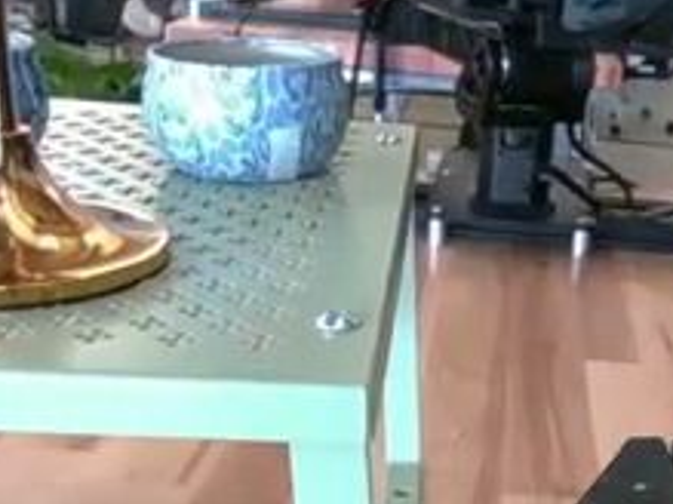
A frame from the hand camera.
dist the spot at (192, 462) to the spot at (603, 382) (inches):
8
dist the spot at (47, 133) to the spot at (416, 487) (inches):
8
dist the spot at (373, 176) to the spot at (241, 238) (inches):
3
camera range to the spot at (416, 487) (inches):
17
closest between the spot at (47, 133) and the spot at (603, 382):
spot at (47, 133)
the spot at (311, 109) z-depth (inches):
12
